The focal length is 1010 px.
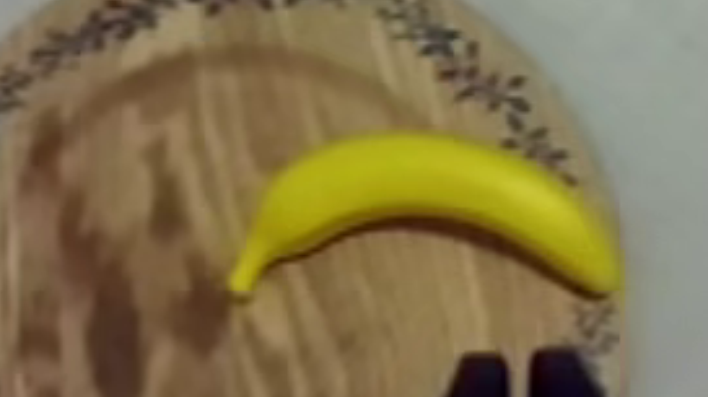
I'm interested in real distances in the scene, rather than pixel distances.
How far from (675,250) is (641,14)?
111 millimetres

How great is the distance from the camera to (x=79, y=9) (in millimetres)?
439

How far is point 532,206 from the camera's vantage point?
392 mm

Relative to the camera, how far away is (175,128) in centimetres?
43.1

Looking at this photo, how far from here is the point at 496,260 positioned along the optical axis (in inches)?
15.99

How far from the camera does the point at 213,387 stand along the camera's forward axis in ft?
1.337

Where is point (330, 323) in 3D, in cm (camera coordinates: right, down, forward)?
(-1.0, 5.1, 41.0)

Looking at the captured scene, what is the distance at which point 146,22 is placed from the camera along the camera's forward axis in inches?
17.23

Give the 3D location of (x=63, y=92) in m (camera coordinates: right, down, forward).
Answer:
(-0.130, -0.045, 0.431)

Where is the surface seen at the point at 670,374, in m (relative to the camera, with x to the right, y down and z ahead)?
(0.131, 0.076, 0.403)

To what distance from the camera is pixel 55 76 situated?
0.433m

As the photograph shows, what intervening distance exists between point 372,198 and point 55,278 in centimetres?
14.1

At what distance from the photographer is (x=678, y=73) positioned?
17.06 inches

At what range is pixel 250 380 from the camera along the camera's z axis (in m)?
0.407

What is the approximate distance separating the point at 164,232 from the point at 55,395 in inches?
3.34

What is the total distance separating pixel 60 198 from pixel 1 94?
0.056 metres

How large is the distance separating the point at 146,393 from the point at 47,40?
16.1 centimetres

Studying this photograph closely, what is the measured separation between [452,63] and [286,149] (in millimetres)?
80
